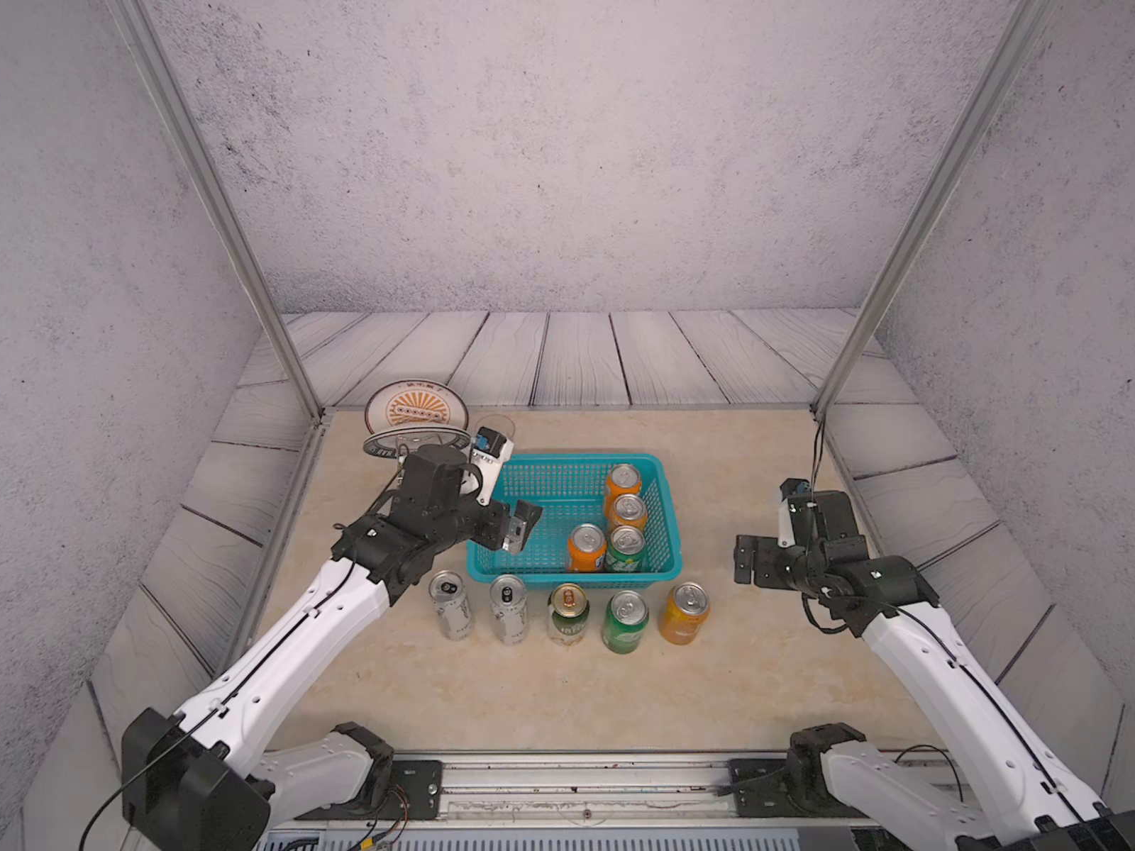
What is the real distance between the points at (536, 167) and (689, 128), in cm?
24.4
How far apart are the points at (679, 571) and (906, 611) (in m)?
0.397
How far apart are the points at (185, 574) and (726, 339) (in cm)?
107.1
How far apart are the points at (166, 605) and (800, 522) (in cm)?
86.9
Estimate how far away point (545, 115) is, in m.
0.820
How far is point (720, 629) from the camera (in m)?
0.901
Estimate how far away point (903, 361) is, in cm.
100.3
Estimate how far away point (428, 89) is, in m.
0.792
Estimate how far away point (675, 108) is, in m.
0.811
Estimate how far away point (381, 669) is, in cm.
86.2
